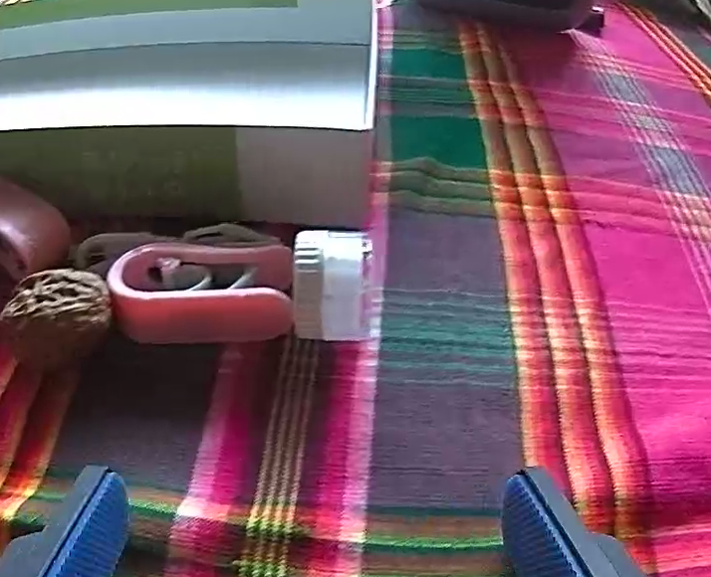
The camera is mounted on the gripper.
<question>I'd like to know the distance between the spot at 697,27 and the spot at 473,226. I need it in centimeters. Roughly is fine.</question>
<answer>36 centimeters</answer>
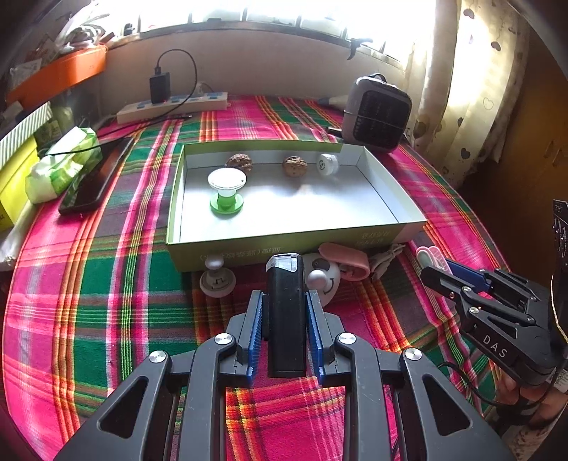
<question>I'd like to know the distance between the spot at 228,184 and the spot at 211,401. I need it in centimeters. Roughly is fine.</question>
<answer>16 centimeters</answer>
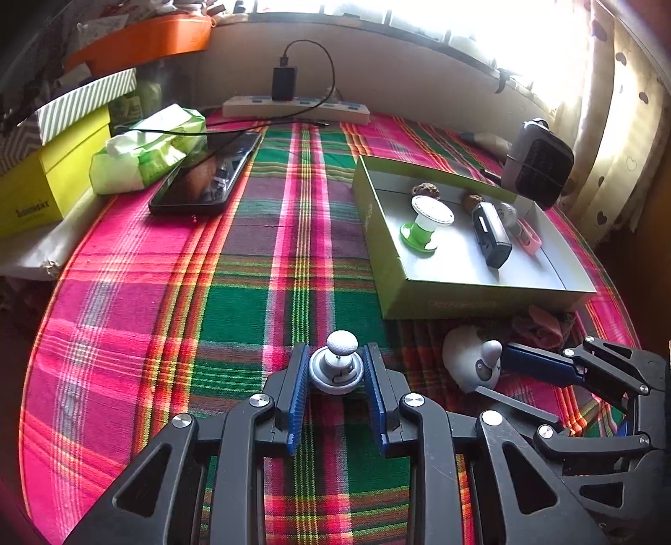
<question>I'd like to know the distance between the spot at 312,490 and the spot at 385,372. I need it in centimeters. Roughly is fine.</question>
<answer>6 centimeters</answer>
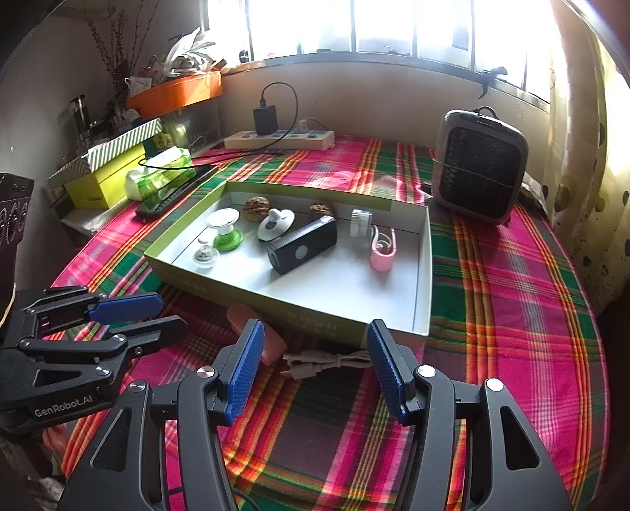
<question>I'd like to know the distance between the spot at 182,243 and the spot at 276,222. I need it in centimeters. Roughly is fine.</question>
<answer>11 centimeters</answer>
